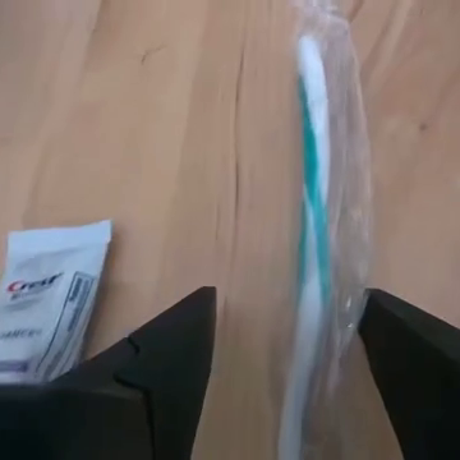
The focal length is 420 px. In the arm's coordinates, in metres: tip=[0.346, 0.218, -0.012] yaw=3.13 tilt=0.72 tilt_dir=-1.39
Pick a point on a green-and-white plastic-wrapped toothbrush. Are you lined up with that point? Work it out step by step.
Green-and-white plastic-wrapped toothbrush: at (316, 230)
Going straight down, the gripper lands at: (300, 302)
Error right in the picture ≈ 0.005 m
Error up in the picture ≈ 0.018 m
Picture right, in the arm's axes = (cos(yaw), sin(yaw)) = (cos(3.13), sin(3.13)) = (-1.000, 0.012)
Picture up, in the arm's axes = (-sin(yaw), cos(yaw)) = (-0.012, -1.000)
Move = error right * picture right + error up * picture up = 0.005 * (-1.000, 0.012) + 0.018 * (-0.012, -1.000) = (-0.005, -0.018) m
Goal = tip + move = (0.346, 0.218) + (-0.005, -0.018) = (0.341, 0.200) m
Distance to move = sqrt((-0.005)^2 + (-0.018)^2) = 0.019 m
Lined up (within 0.02 m)? 0.019 < 0.02, so yes
